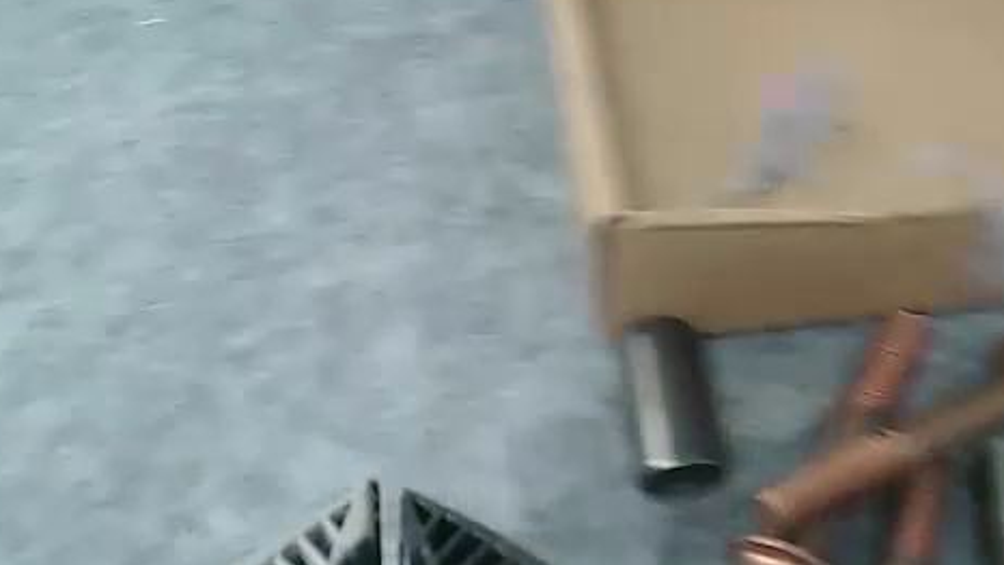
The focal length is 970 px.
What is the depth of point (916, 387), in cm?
19.6
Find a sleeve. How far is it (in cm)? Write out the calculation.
Position in the image: (668, 402)
Edges: (660, 317), (687, 489)
Span in pixels = sqrt((687 - 660)**2 + (489 - 317)**2) = 174 px
True span ~ 3.4 cm
Depth = focal length * true span / span in pixels = 970 * 3.4 / 174 = 19.0 cm
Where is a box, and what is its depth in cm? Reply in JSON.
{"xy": [830, 253], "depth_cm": 19.2}
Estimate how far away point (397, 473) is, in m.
0.202
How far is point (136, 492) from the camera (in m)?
0.207
